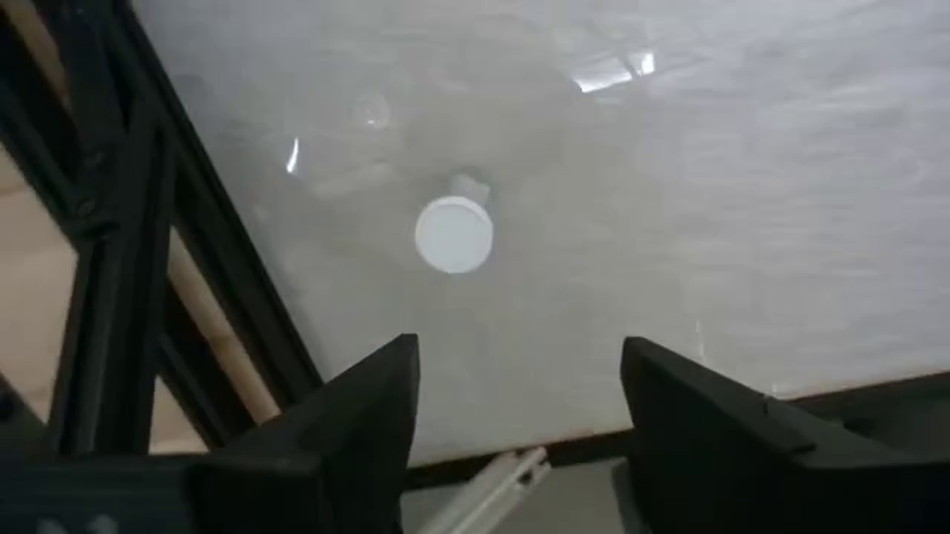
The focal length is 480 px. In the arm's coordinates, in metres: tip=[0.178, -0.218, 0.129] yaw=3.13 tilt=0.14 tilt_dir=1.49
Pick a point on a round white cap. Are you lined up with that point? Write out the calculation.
Round white cap: at (453, 224)
Going straight down, the gripper lands at: (504, 186)
Offset right in the picture: about -0.020 m
Offset up in the picture: about 0.005 m, ignoring height (the point only appears below the landing spot because of the viewpoint)
Picture right, in the arm's axes = (cos(yaw), sin(yaw)) = (cos(3.13), sin(3.13)) = (-1.000, 0.012)
Picture up, in the arm's axes = (-sin(yaw), cos(yaw)) = (-0.012, -1.000)
Move = offset right * picture right + offset up * picture up = -0.020 * (-1.000, 0.012) + 0.005 * (-0.012, -1.000) = (0.020, -0.005) m
Target = tip + move = (0.178, -0.218) + (0.020, -0.005) = (0.198, -0.223) m
Distance to move = sqrt(0.020^2 + (-0.005)^2) = 0.021 m
Lined up (within 0.02 m)? 0.021 >= 0.02, so no
